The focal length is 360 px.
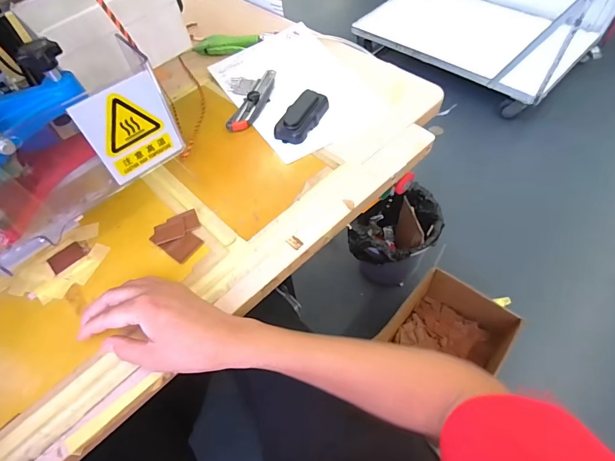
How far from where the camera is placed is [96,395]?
0.363 metres

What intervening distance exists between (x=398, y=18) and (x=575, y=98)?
98.4 cm

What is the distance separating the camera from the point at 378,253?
3.329ft

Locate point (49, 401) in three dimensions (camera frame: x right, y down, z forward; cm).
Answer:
(-25.8, 17.0, 35.7)

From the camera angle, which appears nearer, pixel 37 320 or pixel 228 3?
pixel 37 320

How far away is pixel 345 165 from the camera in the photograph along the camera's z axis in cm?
50.9

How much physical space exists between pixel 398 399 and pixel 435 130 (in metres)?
1.467

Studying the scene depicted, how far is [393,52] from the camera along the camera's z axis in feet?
6.474

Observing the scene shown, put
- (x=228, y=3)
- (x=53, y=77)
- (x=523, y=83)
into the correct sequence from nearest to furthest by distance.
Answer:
(x=53, y=77), (x=228, y=3), (x=523, y=83)

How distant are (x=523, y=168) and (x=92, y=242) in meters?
2.018

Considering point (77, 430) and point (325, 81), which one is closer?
point (77, 430)

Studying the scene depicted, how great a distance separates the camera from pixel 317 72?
2.116 ft

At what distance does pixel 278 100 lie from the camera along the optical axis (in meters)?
0.607

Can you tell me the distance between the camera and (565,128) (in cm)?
182.8

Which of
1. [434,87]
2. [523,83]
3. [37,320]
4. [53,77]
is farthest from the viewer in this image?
[523,83]

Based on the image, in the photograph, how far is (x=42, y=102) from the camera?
323mm

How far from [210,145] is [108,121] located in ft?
0.729

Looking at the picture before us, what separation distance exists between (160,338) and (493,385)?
0.319 m

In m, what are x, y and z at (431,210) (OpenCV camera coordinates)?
(0.373, -0.061, 1.102)

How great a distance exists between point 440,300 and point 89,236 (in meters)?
1.032

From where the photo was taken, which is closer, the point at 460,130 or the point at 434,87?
the point at 434,87

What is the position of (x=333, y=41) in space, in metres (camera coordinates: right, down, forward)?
(0.051, -0.369, 0.694)

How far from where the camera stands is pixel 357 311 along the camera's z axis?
4.209 feet
